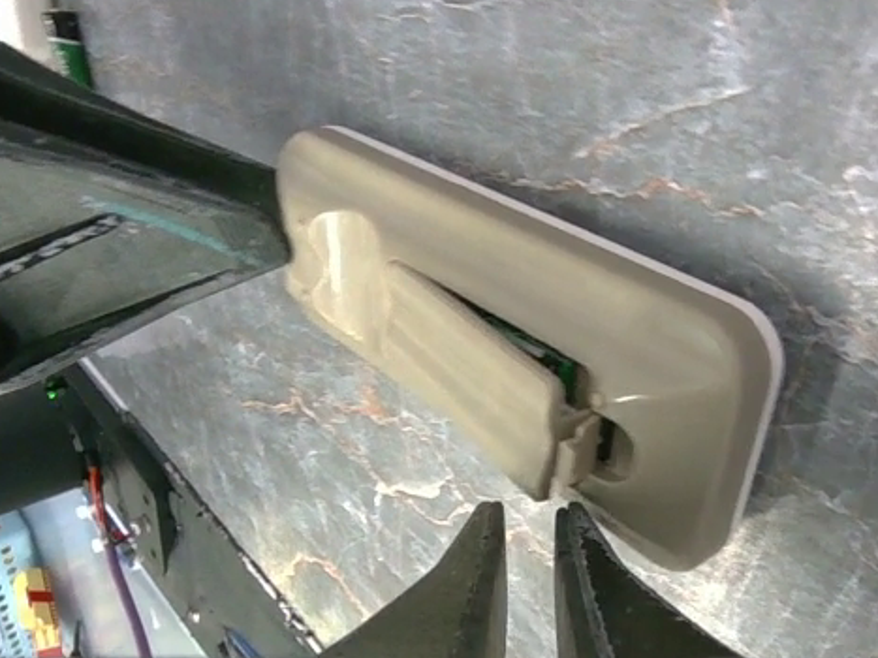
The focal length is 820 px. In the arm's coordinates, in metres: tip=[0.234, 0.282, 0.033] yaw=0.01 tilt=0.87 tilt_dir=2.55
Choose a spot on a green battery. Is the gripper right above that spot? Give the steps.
Green battery: at (64, 38)
Spot straight below the gripper: (620, 469)
Gap right in the picture ~ -0.253 m
Gap up in the picture ~ 0.083 m
Picture right, in the arm's axes = (cos(yaw), sin(yaw)) = (cos(0.01), sin(0.01)) = (1.000, 0.010)
Picture up, in the arm's axes = (-sin(yaw), cos(yaw)) = (-0.010, 1.000)
Move = gap right * picture right + gap up * picture up = -0.253 * (1.000, 0.010) + 0.083 * (-0.010, 1.000) = (-0.254, 0.080) m
Goal = tip + move = (0.234, 0.282) + (-0.254, 0.080) = (-0.020, 0.362) m
Length of the move = sqrt((-0.254)**2 + 0.080**2) = 0.266 m
Lined up (within 0.02 m)? 0.266 >= 0.02, so no
